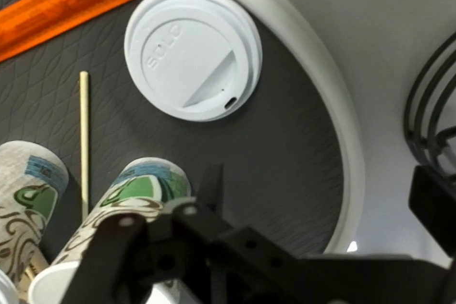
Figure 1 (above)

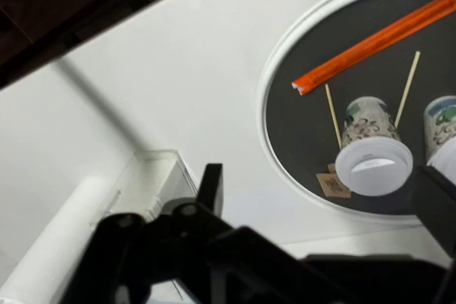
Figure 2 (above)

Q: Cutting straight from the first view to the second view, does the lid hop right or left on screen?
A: Right
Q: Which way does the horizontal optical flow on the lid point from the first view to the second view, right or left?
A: Right
